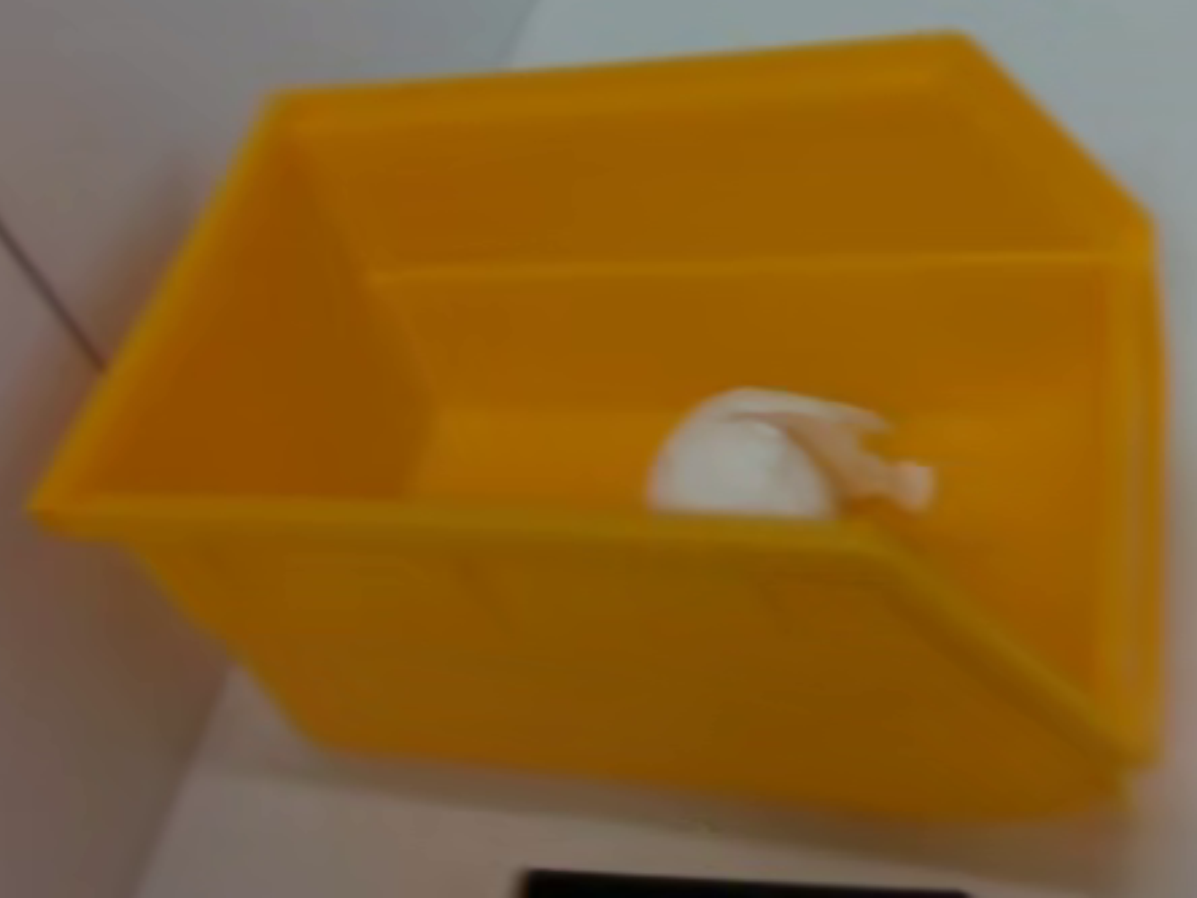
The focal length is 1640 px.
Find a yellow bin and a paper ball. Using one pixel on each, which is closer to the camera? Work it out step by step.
Yellow bin: at (521, 659), depth ≈ 34.2 cm
Paper ball: at (775, 454), depth ≈ 38.4 cm
Depths: 34.2 < 38.4
Closer to the camera: yellow bin
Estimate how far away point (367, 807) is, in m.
0.401
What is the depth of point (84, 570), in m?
0.400
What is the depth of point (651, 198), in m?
0.403
